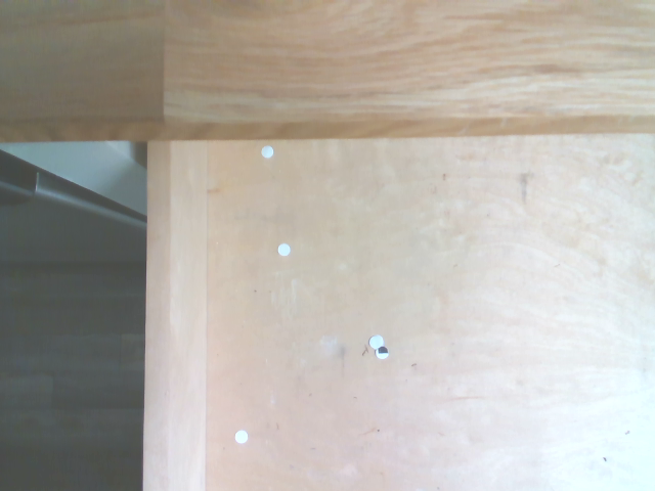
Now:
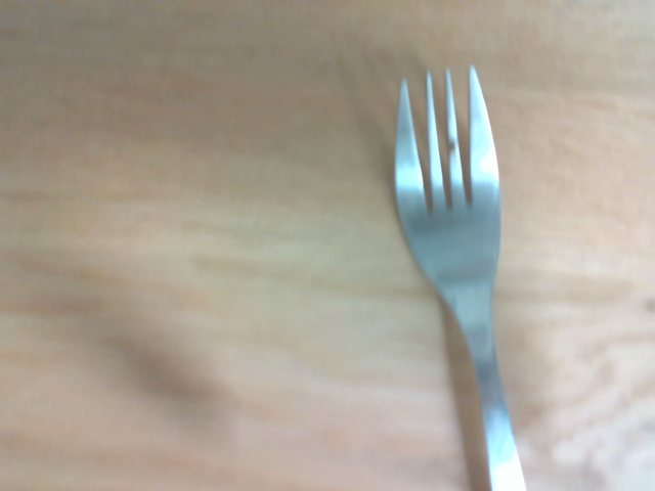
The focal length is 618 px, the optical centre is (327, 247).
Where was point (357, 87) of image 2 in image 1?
out of view
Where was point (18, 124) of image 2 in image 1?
out of view
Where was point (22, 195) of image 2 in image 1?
out of view
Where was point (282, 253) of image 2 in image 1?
out of view
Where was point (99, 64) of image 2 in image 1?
out of view
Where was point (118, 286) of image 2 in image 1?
out of view
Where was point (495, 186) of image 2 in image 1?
out of view
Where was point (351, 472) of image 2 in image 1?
out of view
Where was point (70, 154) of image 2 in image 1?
out of view
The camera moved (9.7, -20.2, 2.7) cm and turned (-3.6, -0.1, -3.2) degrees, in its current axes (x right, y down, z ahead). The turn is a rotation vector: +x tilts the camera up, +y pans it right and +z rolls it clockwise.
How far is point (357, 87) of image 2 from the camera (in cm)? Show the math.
In image 1: out of view, so can't triangulate
Estimated depth: about 18.8 cm
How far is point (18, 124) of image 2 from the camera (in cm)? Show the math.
In image 1: out of view, so can't triangulate
Estimated depth: about 18.9 cm
